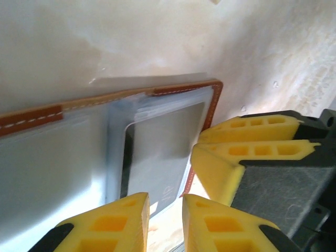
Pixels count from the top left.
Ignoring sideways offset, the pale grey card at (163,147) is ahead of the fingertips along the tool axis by 2.9 cm.
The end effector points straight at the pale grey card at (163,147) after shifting 0.2 cm to the left and 1.2 cm up.
